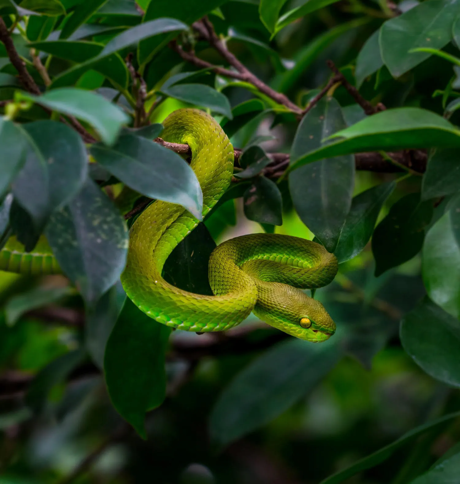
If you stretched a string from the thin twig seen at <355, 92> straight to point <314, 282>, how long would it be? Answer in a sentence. The thin twig seen at <355, 92> and point <314, 282> sit about 10.1 centimeters from each other.
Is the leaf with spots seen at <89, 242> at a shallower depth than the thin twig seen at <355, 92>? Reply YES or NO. YES
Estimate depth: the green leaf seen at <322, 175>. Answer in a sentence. The scene depth at the green leaf seen at <322, 175> is 38.0 centimeters.
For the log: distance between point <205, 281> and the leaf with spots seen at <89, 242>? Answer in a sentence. Taking depth into account, point <205, 281> and the leaf with spots seen at <89, 242> are 11.8 centimeters apart.
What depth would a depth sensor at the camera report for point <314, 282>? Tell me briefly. Looking through the camera, point <314, 282> is about 40.8 centimeters away.
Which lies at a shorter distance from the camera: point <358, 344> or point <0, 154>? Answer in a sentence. Checking point <358, 344> against point <0, 154>, the one with less depth is point <0, 154>.
